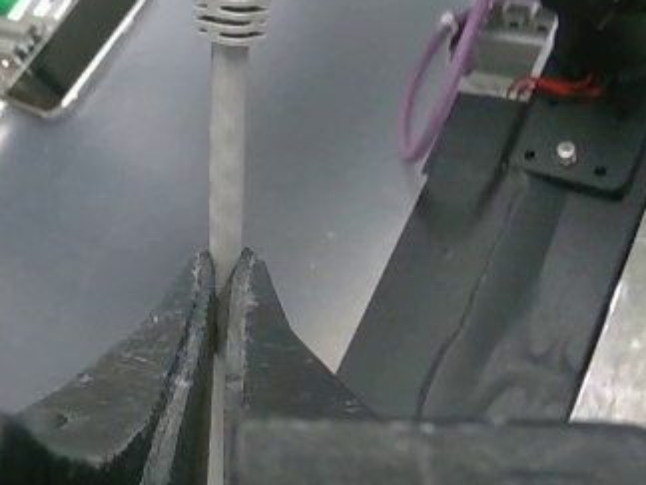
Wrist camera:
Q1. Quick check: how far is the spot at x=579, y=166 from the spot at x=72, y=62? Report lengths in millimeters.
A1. About 412 mm.

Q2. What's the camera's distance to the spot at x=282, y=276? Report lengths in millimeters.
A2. About 490 mm.

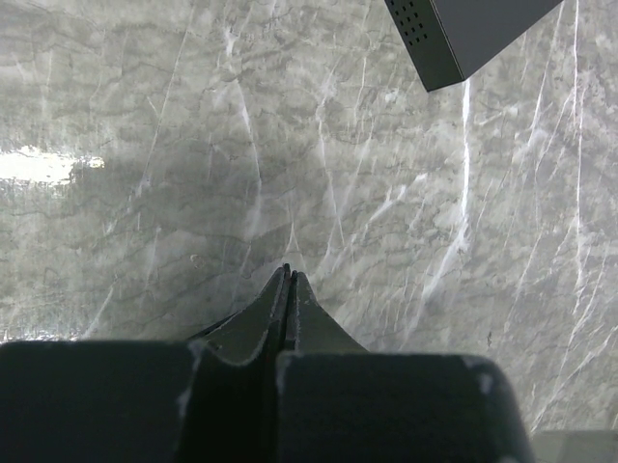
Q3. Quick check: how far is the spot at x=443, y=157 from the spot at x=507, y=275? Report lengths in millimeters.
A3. About 92 mm.

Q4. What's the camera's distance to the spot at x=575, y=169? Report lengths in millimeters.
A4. About 255 mm.

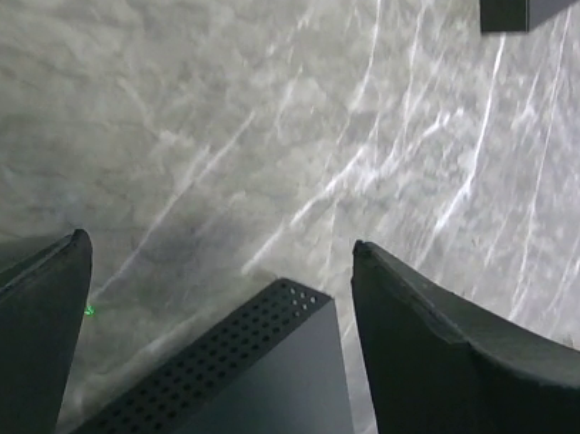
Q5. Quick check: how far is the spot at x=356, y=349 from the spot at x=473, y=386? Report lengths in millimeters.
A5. About 202 mm.

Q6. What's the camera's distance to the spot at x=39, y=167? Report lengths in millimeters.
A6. About 138 mm.

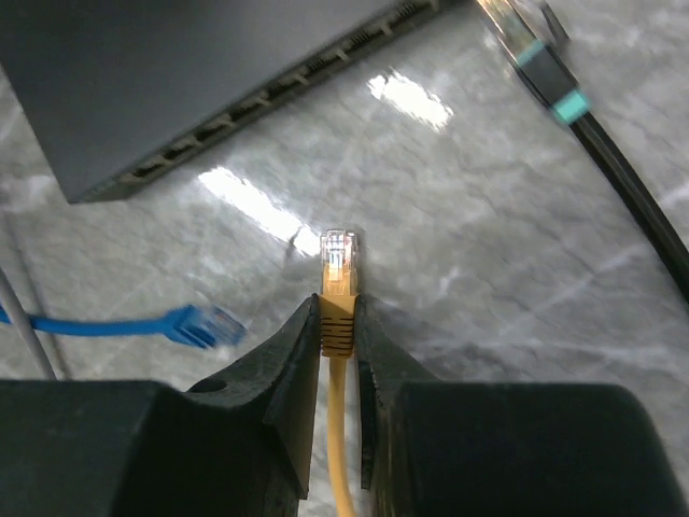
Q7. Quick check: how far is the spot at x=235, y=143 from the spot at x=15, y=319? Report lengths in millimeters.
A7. About 145 mm.

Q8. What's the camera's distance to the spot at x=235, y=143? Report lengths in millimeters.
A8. About 154 mm.

